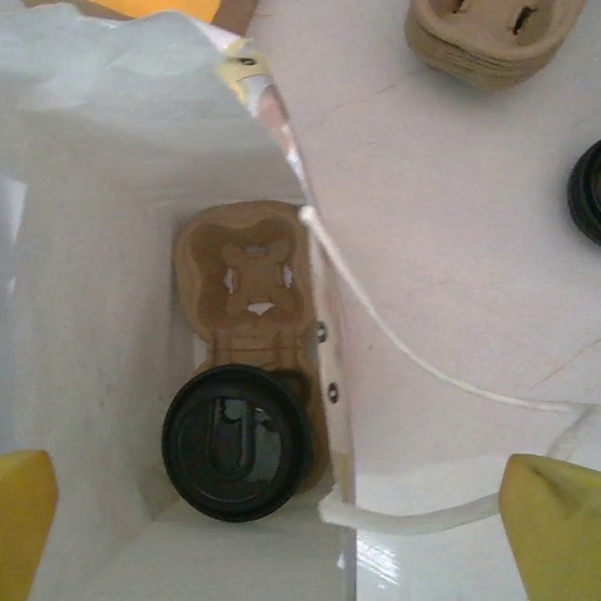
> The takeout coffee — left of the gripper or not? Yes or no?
yes
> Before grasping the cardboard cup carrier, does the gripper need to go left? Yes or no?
yes
